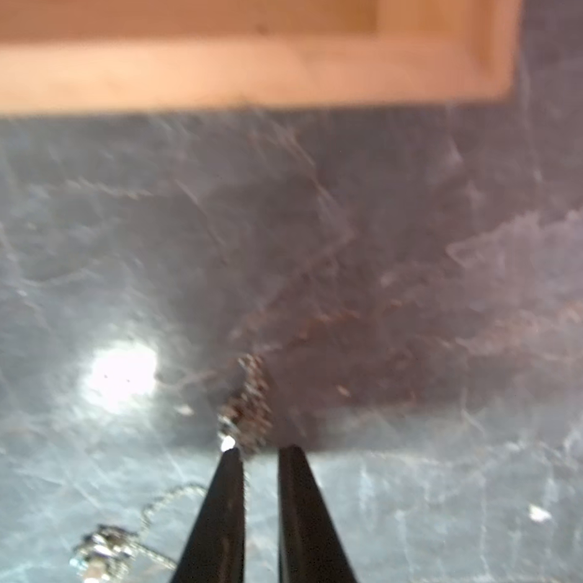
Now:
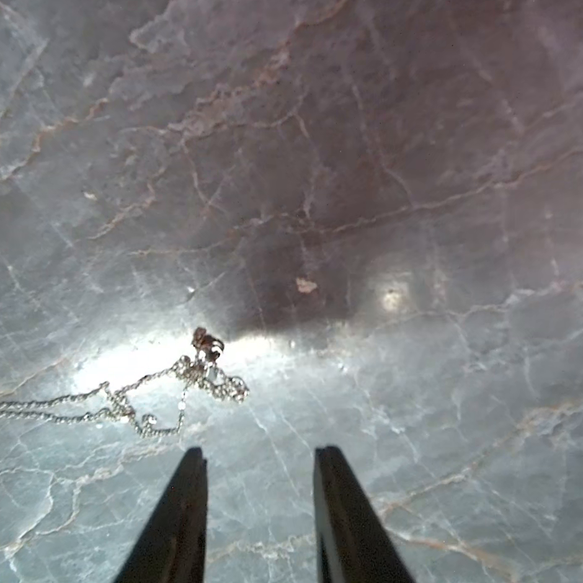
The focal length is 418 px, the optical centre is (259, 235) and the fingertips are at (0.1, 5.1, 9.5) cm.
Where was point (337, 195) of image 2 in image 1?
out of view
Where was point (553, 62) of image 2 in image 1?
out of view
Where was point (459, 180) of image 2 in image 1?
out of view
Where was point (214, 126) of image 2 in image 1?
[502, 350]
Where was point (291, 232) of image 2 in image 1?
[544, 463]
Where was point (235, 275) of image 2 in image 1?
[471, 493]
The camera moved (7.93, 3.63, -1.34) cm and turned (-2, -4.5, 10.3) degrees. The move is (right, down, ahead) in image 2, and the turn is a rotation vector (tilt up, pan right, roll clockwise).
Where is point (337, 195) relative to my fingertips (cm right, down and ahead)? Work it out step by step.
In image 1: out of view, so can't triangulate
Depth ≈ 11.1 cm
Right of the camera = (x - centre x) × depth / focal length = (337 - 259) × 11.1 / 418 = 2.1 cm
Down from the camera = (y - centre y) × depth / focal length = (195 - 235) × 11.1 / 418 = -1.1 cm
From the fingertips = (right, down, depth) - fingertips = (2.1, -1.1, 11.1) - (0.1, 5.1, 9.5) = (2.0, -6.2, 1.6) cm
If I closed now, would that point be between the fingertips? no
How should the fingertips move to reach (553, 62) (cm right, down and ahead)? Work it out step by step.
In image 1: out of view, so can't triangulate
Depth ≈ 10.1 cm
Right of the camera ≈ 7.1 cm
Down from the camera ≈ -3.9 cm
From the fingertips = (right, down, depth) - fingertips = (7.1, -3.9, 10.1) - (0.1, 5.1, 9.5) = (7.0, -9.0, 0.6) cm
If I closed now, would that point be between the fingertips? no
